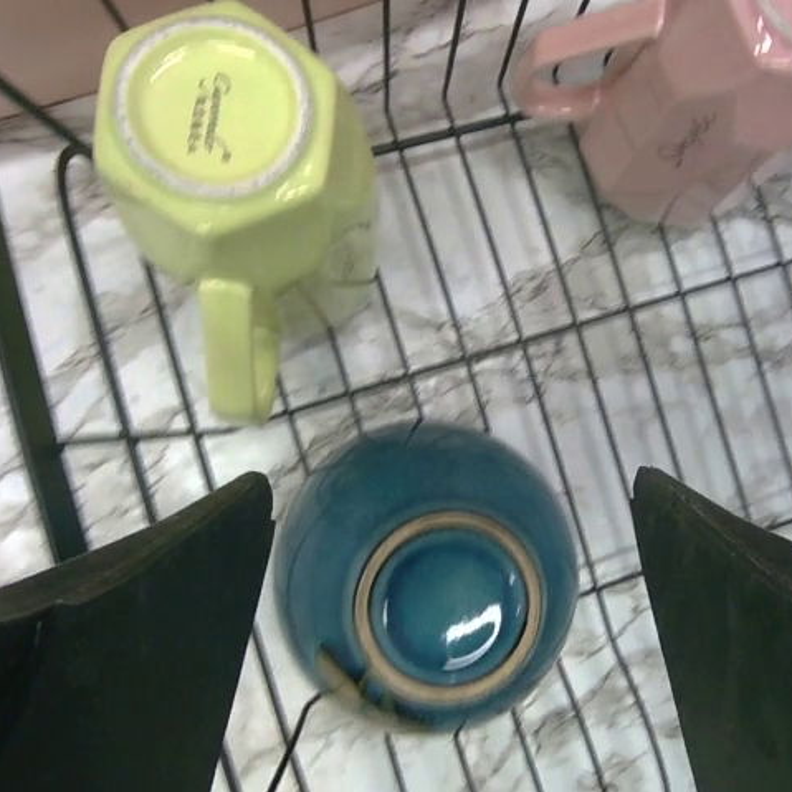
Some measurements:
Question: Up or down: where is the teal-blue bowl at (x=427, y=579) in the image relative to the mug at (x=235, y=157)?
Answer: Down

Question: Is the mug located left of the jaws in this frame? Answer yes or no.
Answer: Yes

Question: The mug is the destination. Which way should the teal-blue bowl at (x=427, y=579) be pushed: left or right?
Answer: Left

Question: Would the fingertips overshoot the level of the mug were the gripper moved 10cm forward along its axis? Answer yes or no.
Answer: Yes

